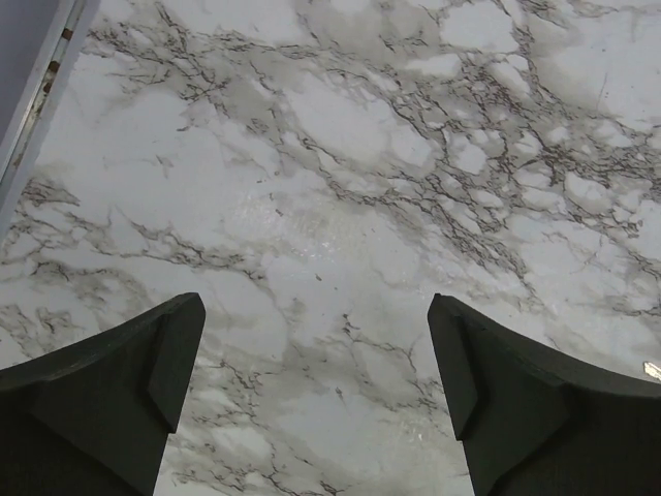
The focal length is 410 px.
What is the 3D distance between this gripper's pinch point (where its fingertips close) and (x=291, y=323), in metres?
0.144

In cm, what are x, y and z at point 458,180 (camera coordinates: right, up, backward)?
(9.0, 5.3, -29.3)

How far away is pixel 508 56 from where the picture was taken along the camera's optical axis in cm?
29.7

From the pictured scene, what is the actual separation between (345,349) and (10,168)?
0.275m

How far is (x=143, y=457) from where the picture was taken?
103 mm

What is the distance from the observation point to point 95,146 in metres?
0.287

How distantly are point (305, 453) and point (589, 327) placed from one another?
22.5cm

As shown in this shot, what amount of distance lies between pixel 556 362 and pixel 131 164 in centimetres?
29.2

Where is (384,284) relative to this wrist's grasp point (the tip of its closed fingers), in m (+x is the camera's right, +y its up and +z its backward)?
(0.043, -0.004, -0.141)

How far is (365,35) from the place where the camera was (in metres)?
0.295

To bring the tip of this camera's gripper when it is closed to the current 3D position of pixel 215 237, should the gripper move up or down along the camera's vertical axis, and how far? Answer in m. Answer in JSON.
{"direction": "up", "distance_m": 0.030}

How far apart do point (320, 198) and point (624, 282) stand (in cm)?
23.1

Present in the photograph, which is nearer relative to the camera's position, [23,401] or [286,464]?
[23,401]

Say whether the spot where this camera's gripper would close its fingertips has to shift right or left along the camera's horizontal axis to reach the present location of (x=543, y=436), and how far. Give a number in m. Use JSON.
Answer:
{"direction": "right", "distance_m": 0.045}

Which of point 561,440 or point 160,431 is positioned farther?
point 160,431

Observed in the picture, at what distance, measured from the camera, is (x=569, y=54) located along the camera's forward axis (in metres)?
0.299

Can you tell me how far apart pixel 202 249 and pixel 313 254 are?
0.258 ft

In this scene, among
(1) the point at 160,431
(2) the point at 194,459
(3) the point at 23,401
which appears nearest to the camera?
(3) the point at 23,401

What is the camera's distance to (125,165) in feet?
0.943

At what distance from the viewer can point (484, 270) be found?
0.292m

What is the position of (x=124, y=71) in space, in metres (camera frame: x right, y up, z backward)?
(-0.151, 0.131, -0.289)

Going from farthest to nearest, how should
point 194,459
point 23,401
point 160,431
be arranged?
point 194,459, point 160,431, point 23,401

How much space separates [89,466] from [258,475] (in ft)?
0.764

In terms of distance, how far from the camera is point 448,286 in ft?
0.955

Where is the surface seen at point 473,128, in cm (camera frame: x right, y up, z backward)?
(10.2, 9.1, -29.5)

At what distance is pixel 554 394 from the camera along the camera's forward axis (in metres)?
0.069

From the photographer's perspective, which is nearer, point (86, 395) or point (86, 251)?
point (86, 395)
